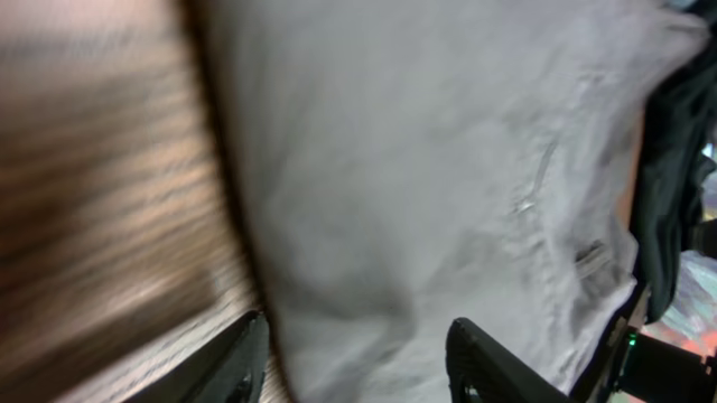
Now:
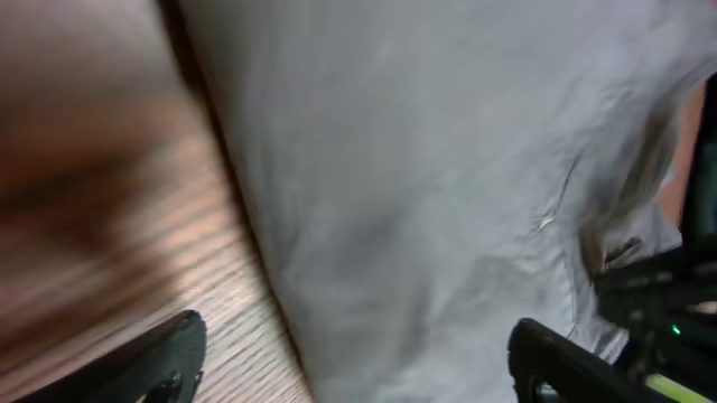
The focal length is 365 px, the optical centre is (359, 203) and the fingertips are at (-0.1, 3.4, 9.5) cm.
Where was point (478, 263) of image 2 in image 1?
[465, 235]
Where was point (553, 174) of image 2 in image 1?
[532, 155]
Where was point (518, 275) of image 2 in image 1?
[503, 255]
